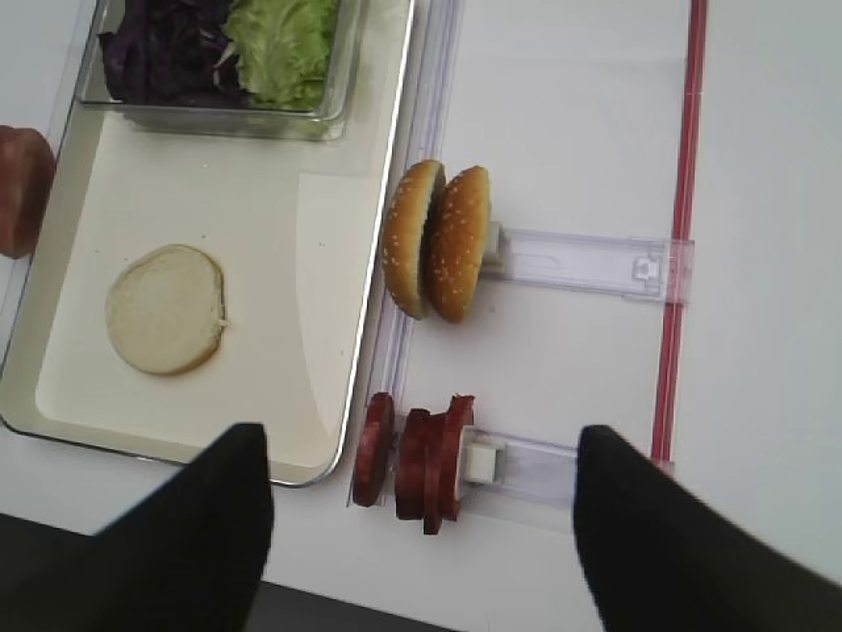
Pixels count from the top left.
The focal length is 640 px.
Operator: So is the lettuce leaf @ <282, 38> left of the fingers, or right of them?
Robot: left
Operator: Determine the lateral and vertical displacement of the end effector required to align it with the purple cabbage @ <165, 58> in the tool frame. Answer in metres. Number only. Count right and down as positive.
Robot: (-0.183, -0.062)
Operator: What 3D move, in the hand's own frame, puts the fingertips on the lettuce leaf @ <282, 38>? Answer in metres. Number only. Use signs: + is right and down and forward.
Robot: (-0.094, -0.075, 0.375)
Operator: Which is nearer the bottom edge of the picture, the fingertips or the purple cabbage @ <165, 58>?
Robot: the fingertips
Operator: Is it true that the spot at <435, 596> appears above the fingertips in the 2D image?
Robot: no
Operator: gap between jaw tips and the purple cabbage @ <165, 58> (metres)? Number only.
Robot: 0.439
